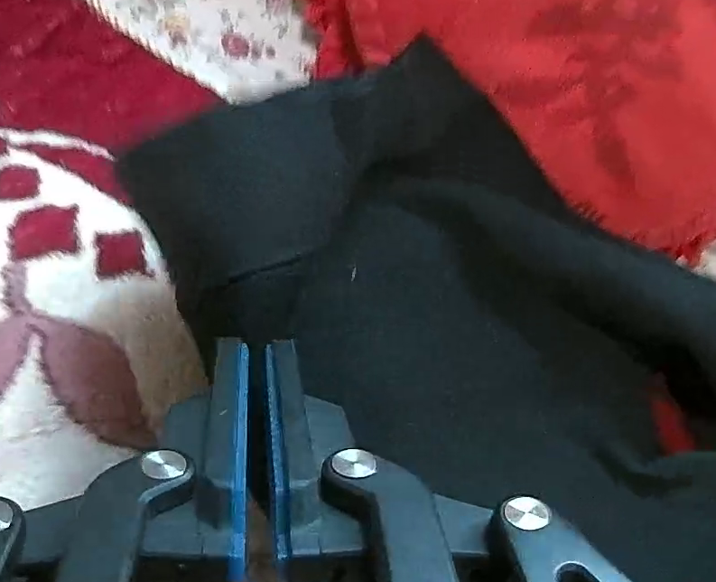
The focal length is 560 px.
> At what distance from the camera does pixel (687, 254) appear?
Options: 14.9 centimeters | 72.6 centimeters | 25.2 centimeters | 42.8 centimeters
42.8 centimeters
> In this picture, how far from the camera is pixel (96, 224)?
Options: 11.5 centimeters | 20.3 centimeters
20.3 centimeters
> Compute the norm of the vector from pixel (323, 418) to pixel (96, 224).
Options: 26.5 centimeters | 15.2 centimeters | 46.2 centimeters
15.2 centimeters
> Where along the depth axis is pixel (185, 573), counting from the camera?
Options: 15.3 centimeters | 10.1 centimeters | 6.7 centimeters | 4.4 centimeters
6.7 centimeters
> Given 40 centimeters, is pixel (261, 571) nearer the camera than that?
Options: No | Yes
Yes
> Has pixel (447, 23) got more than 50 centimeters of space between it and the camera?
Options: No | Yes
No
